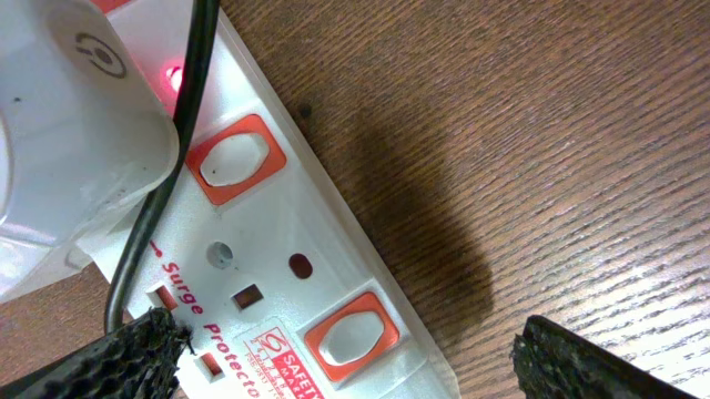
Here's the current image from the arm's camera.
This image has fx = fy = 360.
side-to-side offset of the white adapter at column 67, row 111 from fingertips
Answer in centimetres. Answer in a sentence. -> The side-to-side move that centers the gripper on the white adapter at column 67, row 111 is 4.6 centimetres to the left.
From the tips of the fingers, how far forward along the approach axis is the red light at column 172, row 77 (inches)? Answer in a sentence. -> Along where the gripper points, the separation between its tips and the red light at column 172, row 77 is 0.8 inches.
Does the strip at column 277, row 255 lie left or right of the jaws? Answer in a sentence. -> In this image, the strip at column 277, row 255 sits on the gripper's left.
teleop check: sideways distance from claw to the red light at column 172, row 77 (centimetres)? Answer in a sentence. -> The lateral move that lines the hand up with the red light at column 172, row 77 is 4.4 centimetres to the left.
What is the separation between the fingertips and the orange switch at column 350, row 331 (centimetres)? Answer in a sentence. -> The Euclidean distance from the gripper fingertips to the orange switch at column 350, row 331 is 0.3 centimetres.
